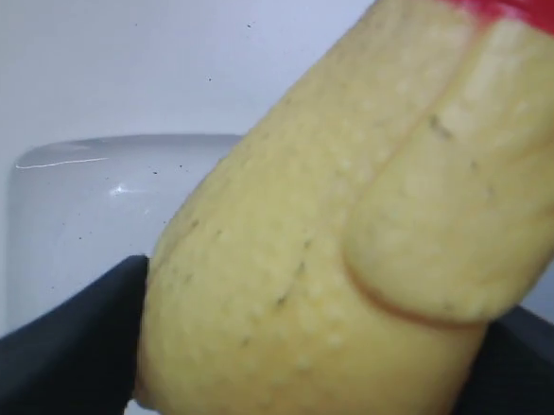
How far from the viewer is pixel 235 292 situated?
7.4 centimetres

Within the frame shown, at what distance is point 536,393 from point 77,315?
0.278 ft

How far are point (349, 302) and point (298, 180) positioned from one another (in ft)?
0.066

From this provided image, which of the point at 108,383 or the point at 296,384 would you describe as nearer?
the point at 296,384

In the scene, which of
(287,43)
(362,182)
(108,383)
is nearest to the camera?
(362,182)

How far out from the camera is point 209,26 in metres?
0.312

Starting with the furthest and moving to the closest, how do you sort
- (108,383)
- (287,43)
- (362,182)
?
(287,43) → (108,383) → (362,182)

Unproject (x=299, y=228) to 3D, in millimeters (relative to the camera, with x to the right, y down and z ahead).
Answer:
(3, 3, 71)

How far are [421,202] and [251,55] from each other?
0.267 metres

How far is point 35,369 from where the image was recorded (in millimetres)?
80

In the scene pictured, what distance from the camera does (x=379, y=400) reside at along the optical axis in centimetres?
7.8

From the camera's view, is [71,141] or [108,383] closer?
[108,383]

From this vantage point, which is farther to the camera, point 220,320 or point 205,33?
point 205,33

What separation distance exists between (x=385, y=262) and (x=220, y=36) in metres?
0.281

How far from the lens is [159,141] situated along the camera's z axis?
32.0cm

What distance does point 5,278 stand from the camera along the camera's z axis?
1.142ft

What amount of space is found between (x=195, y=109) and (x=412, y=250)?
27.4 centimetres

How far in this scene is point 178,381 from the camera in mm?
82

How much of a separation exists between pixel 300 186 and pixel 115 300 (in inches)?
2.09

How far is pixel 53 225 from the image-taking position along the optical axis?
33.8 centimetres

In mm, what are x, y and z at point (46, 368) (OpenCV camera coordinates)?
(-40, 28, 84)

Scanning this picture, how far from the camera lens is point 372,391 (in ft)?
0.253

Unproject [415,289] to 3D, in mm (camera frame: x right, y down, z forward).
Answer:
(19, 11, 65)
